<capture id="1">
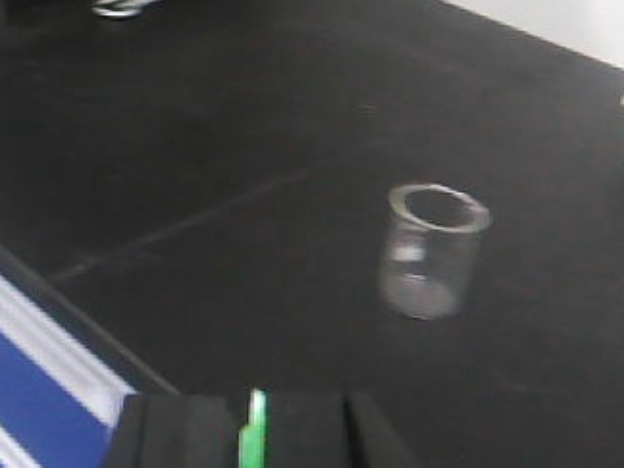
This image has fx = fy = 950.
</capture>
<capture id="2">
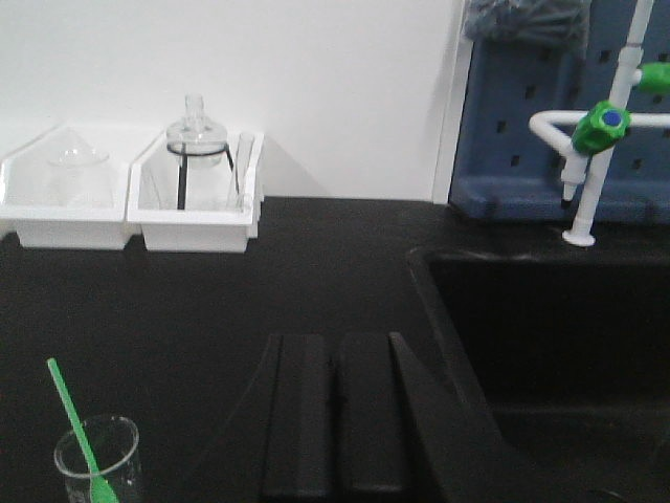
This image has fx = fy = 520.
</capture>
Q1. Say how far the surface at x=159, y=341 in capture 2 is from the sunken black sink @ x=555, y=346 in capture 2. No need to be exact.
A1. 57 centimetres

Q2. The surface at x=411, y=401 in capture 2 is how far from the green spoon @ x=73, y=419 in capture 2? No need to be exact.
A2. 33 centimetres

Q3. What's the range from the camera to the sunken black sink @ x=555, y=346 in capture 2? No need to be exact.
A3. 78 centimetres

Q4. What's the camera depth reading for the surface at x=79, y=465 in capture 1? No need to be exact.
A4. 69 centimetres

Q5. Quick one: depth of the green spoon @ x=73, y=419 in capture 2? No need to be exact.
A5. 35 centimetres

